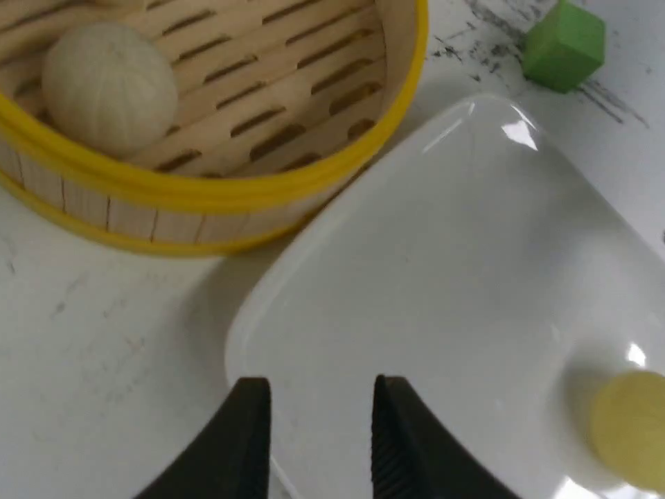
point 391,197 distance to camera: 33.5 centimeters.
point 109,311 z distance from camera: 27.0 centimeters.
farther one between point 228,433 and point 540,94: Point 540,94.
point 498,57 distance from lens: 40.6 centimeters.
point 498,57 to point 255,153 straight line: 20.0 centimeters.
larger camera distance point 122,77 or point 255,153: Point 255,153.
